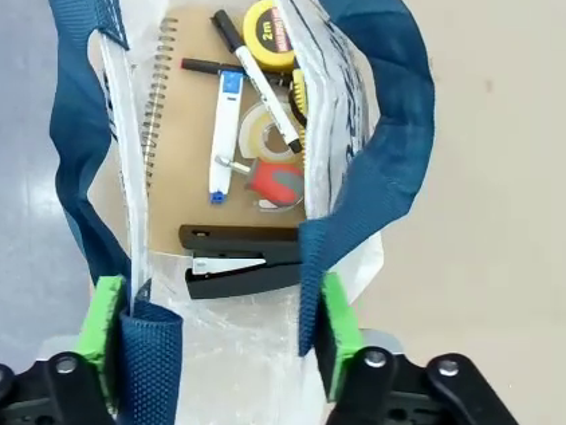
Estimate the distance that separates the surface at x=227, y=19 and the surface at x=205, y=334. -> 280 millimetres
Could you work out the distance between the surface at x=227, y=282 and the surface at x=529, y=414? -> 353 millimetres
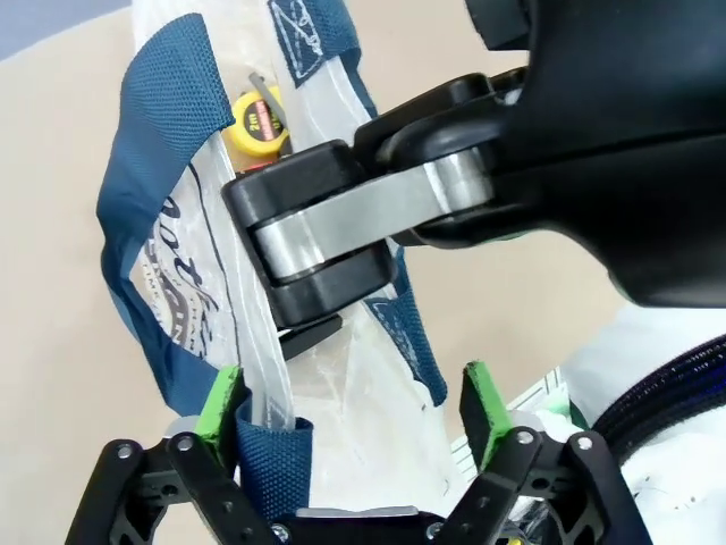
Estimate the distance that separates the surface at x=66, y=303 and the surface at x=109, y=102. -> 194 millimetres
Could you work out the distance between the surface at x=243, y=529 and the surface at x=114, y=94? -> 394 millimetres
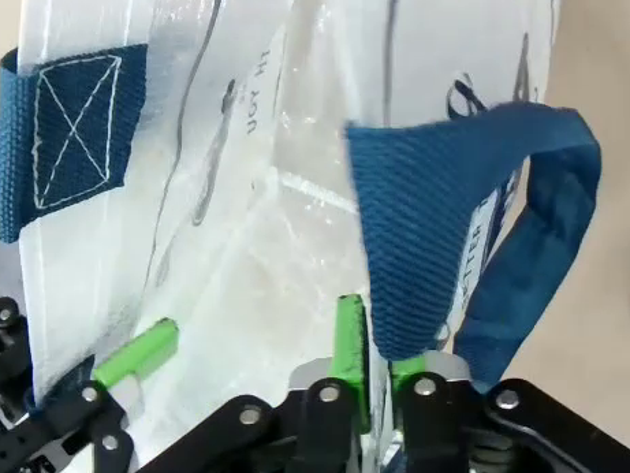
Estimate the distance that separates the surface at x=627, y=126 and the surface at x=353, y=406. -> 304 millimetres
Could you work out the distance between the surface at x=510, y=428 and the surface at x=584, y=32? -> 284 millimetres
